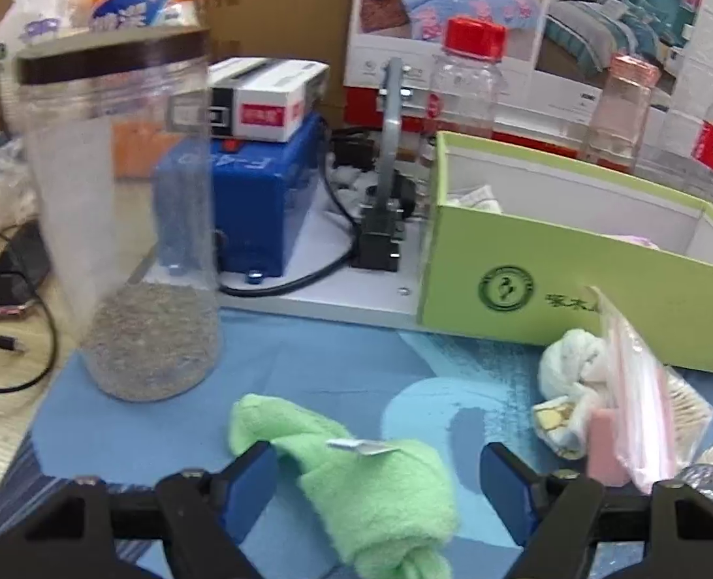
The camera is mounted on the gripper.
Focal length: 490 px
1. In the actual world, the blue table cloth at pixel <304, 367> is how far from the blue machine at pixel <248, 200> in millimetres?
116 millimetres
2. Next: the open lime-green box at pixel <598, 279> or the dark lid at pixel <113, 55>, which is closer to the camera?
the dark lid
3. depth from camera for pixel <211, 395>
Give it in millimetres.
274 millimetres
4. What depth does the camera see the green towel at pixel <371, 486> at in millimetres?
180 millimetres
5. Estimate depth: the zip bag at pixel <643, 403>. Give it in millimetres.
225 millimetres
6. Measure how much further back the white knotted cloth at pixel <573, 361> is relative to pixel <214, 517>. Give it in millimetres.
188 millimetres
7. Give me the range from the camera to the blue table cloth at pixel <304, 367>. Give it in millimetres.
299 millimetres
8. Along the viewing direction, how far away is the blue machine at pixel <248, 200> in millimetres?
315 millimetres
